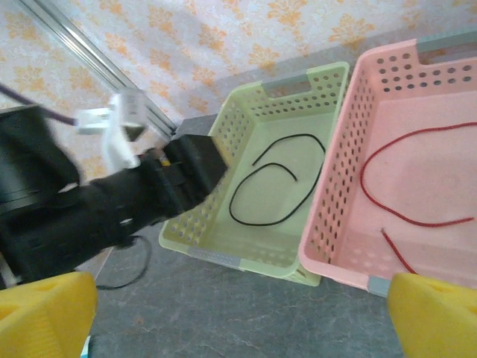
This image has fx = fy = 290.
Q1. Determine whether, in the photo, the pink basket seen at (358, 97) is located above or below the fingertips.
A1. Above

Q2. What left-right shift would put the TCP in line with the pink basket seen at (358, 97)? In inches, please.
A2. Right 5.7in

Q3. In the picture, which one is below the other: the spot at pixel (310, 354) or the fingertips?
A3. The spot at pixel (310, 354)

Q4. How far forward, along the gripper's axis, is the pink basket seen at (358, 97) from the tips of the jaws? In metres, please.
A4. About 0.302m

